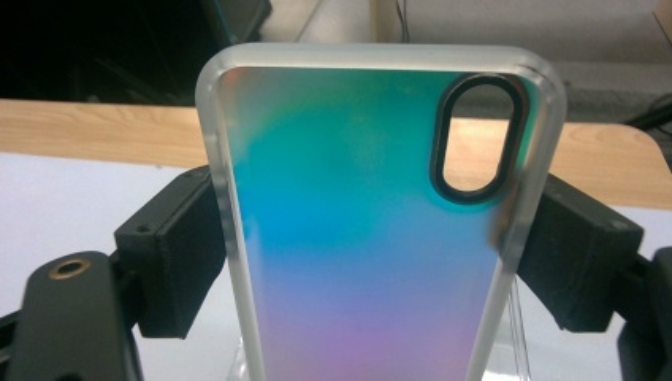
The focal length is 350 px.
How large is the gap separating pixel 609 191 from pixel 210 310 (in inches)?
11.44

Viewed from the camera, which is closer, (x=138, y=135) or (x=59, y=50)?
(x=138, y=135)

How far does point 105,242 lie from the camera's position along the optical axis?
253 millimetres

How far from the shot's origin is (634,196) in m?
0.246

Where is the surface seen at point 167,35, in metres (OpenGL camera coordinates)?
(-0.587, 0.546, -1.199)

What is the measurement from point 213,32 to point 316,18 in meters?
0.804

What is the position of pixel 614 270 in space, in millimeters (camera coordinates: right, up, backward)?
(57, -16, -70)

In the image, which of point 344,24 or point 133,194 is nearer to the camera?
point 133,194

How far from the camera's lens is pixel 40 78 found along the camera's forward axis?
1235 millimetres

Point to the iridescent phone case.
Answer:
(373, 238)

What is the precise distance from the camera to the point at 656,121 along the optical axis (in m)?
1.093

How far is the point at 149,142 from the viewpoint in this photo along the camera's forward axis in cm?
35.5

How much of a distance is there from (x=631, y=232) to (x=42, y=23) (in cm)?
157.0

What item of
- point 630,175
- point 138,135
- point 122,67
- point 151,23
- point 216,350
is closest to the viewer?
point 216,350

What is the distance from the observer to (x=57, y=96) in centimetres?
129.2

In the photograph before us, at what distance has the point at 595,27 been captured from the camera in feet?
4.845

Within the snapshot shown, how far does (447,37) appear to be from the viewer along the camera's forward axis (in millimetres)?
1598

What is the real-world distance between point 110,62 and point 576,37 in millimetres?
1874
